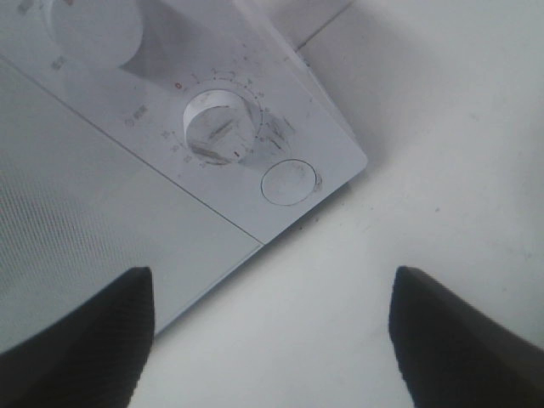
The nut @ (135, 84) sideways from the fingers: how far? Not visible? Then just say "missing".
missing
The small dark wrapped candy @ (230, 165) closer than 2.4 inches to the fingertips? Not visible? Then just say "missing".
missing
Is the round button @ (289, 182) on the gripper's right or left side? Not visible? Then just say "missing".
Easy: right.
